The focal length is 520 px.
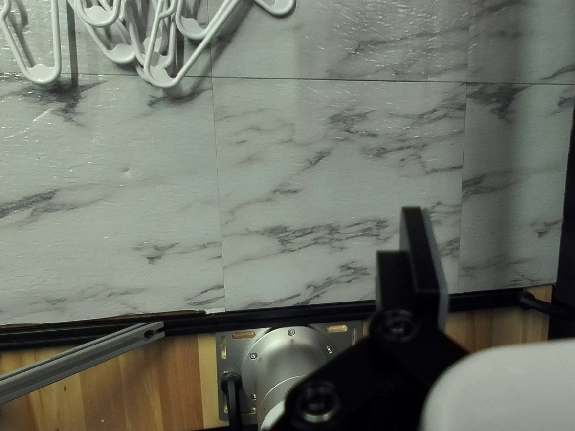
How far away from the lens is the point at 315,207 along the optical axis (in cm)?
64.0

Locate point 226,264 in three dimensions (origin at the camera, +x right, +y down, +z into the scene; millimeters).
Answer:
(-72, 60, 641)

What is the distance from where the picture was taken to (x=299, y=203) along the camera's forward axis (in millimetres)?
638

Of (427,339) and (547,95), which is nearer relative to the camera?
(427,339)

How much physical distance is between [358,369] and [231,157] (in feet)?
1.755

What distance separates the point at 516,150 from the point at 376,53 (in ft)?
0.743

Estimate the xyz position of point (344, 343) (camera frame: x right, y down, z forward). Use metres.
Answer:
(0.074, 0.167, 0.668)

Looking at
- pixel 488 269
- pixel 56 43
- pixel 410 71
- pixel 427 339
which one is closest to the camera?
pixel 427 339

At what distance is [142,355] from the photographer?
65.4 centimetres

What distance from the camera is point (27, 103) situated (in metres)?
0.583

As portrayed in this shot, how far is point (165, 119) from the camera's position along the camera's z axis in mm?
603

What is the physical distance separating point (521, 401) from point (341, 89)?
0.583 metres

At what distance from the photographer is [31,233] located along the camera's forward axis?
1.995 ft

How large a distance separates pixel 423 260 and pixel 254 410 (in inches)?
24.21

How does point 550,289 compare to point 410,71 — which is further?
point 550,289

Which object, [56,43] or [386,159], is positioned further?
[386,159]

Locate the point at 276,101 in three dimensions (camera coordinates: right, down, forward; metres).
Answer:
(-0.011, -0.132, 0.613)

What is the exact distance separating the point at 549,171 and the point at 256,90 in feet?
1.323

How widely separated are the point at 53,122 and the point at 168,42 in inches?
5.85

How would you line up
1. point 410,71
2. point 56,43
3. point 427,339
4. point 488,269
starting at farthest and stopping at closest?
point 488,269 > point 410,71 > point 56,43 > point 427,339

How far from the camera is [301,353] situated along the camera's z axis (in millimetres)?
596

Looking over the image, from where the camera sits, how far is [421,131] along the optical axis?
25.20 inches

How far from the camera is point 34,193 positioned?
1.972 ft
